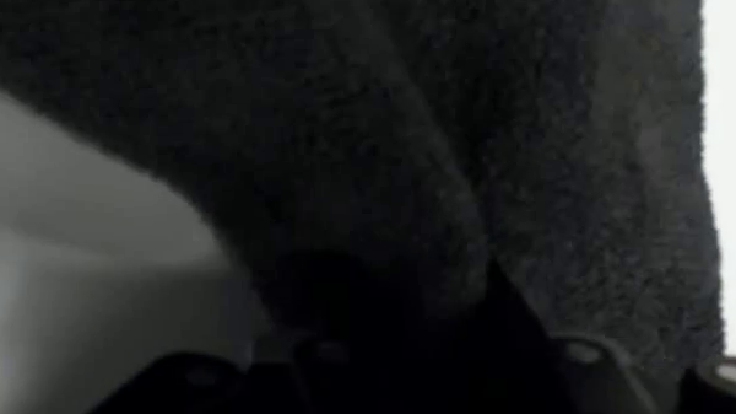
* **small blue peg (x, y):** not in the image
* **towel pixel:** (243, 15)
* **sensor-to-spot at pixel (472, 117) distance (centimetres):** 15.5
